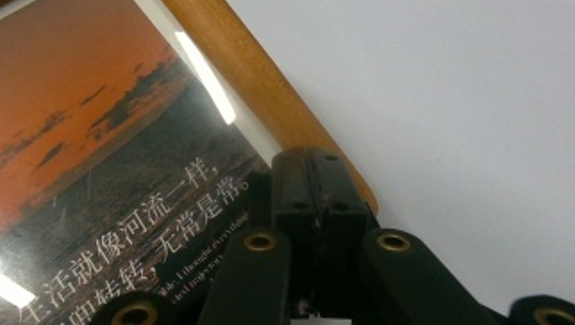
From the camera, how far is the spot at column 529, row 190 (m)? 0.14
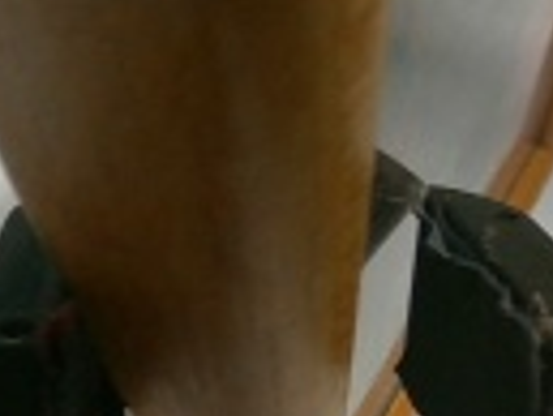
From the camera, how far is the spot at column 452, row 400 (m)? 0.09
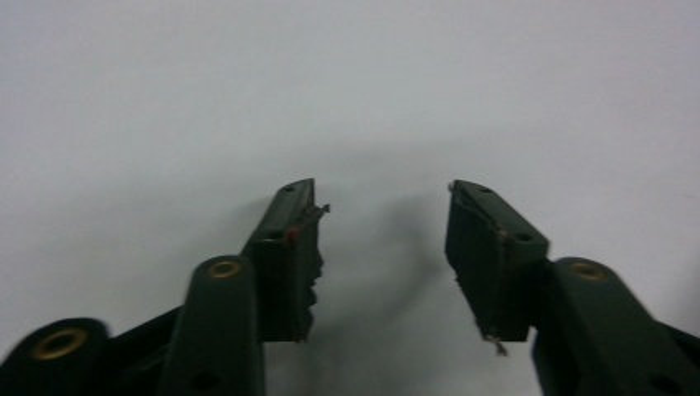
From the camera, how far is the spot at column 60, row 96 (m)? 0.13
